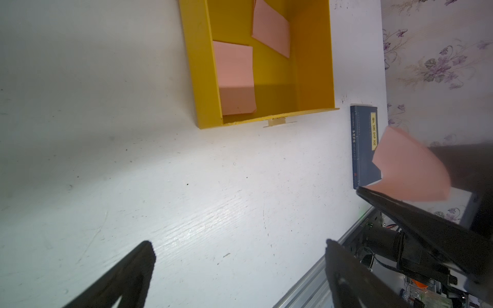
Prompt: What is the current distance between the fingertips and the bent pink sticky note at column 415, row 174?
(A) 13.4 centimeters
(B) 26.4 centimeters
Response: (A) 13.4 centimeters

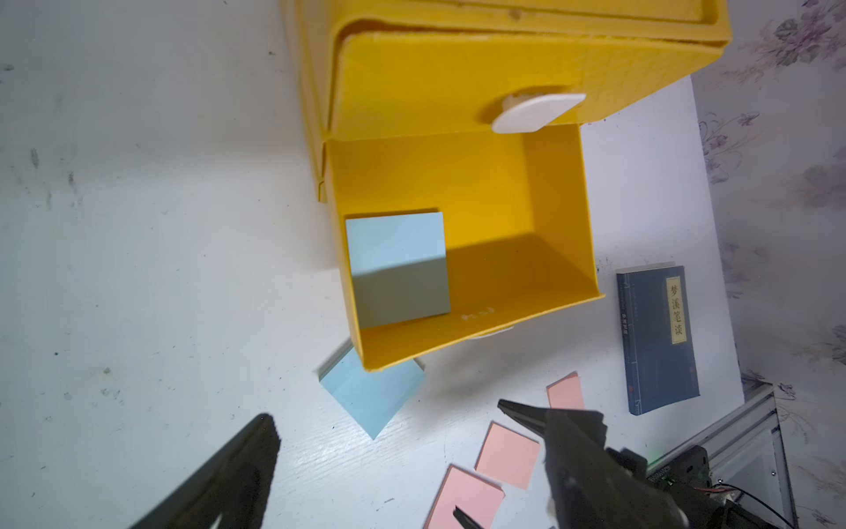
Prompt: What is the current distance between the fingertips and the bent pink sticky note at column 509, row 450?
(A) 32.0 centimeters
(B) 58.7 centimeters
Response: (A) 32.0 centimeters

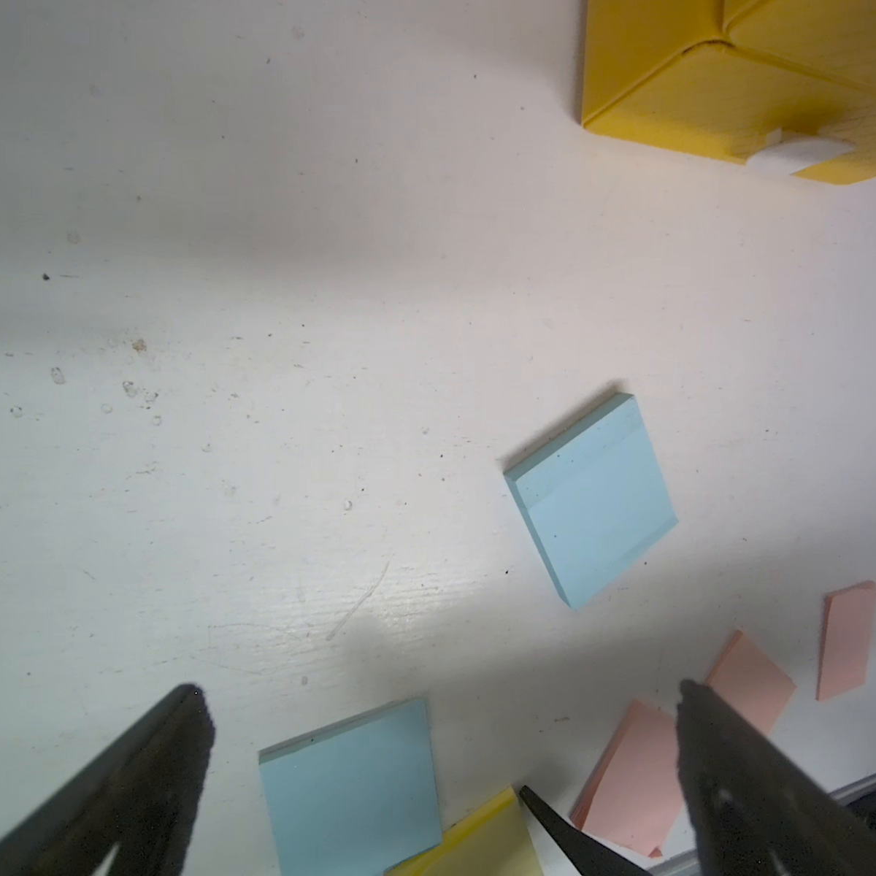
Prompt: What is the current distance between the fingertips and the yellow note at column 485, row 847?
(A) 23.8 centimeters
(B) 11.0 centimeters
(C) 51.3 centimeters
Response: (A) 23.8 centimeters

